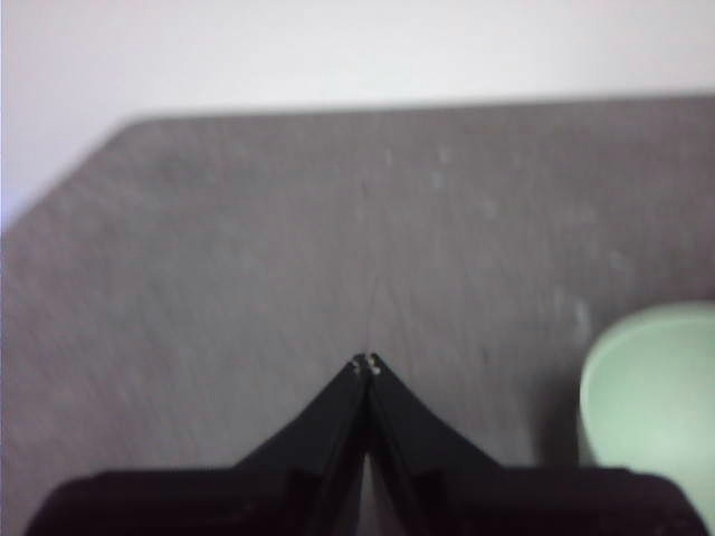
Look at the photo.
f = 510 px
[request] Could you figure out which of point (564, 59) and the green bowl at pixel (655, 391) is farther away?
[reply] Point (564, 59).
[request] Please report how much more distance separates the camera from point (673, 115) than from point (372, 239).
[reply] Around 22.9 cm.
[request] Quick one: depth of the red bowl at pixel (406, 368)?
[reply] I can't answer that: there isn't a red bowl in the photo.
